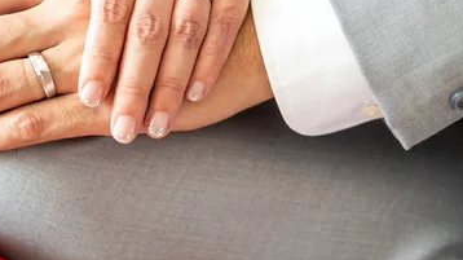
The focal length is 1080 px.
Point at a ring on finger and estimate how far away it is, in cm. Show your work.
Pixel: (43, 73)
Edge pixels: (32, 52), (52, 97)
Size in pixels = sqrt((52 - 32)**2 + (97 - 52)**2) = 49 px
Physical size ~ 2.2 cm
Depth = focal length * physical size / size in pixels = 1080 * 2.2 / 49 = 48.5 cm
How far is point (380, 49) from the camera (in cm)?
46.6
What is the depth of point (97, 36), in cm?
47.7
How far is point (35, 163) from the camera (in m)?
0.490
